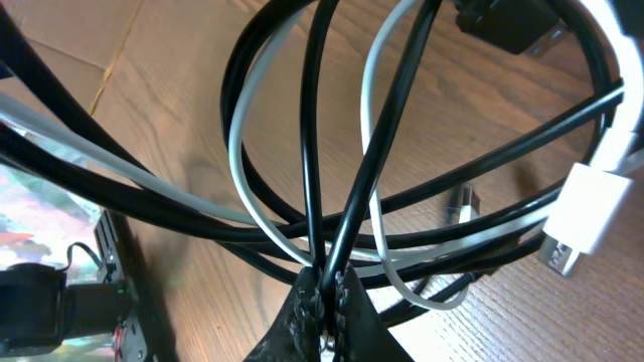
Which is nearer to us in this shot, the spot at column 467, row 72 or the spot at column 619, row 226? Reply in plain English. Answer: The spot at column 619, row 226, by the look of it.
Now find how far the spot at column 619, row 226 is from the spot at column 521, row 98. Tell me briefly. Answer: Around 0.089 metres.
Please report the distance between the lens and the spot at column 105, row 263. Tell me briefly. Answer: 0.485 metres or so.
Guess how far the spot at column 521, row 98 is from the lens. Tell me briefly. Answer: 0.205 metres from the camera.
